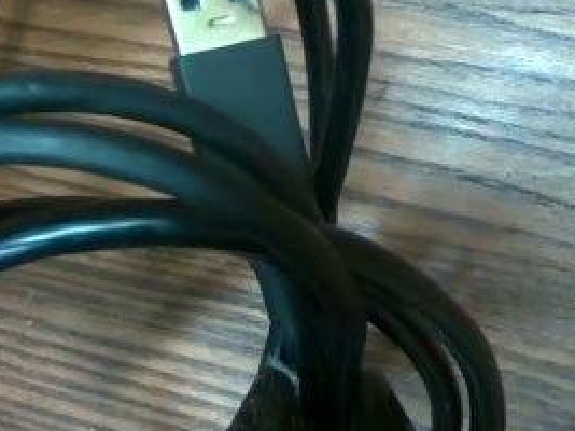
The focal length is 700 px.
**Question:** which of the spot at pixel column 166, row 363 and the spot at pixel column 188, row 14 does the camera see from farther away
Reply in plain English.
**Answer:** The spot at pixel column 166, row 363 is more distant.

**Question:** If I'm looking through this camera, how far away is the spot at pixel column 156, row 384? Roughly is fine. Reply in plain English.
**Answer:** Looks like 170 mm.

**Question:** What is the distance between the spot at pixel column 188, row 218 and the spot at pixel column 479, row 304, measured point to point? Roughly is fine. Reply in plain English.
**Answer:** I get 92 mm.

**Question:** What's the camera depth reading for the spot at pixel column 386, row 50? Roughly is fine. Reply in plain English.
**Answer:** Maybe 154 mm.

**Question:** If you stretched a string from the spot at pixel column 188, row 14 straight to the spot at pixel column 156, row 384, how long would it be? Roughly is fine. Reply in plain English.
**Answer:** It's about 104 mm.

